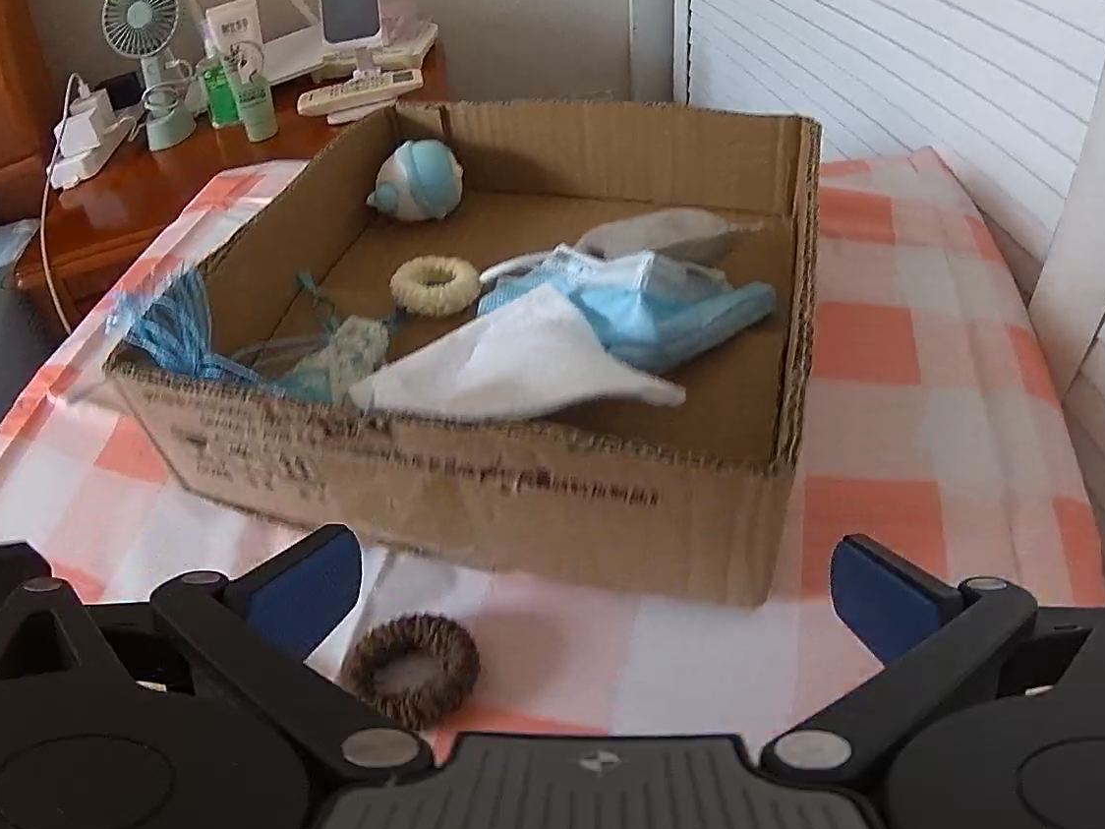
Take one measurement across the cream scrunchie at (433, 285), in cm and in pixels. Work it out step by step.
Real size ≈ 4.4 cm
Edges: (389, 287), (482, 287)
Size in pixels = 482 - 389 = 93 px
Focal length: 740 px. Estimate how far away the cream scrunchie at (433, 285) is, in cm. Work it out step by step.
Distance from the camera = focal length × real size / size in pixels = 740 × 4.4 / 93 = 35.0 cm
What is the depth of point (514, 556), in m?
0.243
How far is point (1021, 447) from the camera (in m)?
0.281
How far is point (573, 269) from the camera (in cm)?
32.9
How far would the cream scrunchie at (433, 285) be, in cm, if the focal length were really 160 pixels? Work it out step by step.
Distance from the camera = focal length × real size / size in pixels = 160 × 4.4 / 93 = 7.6 cm
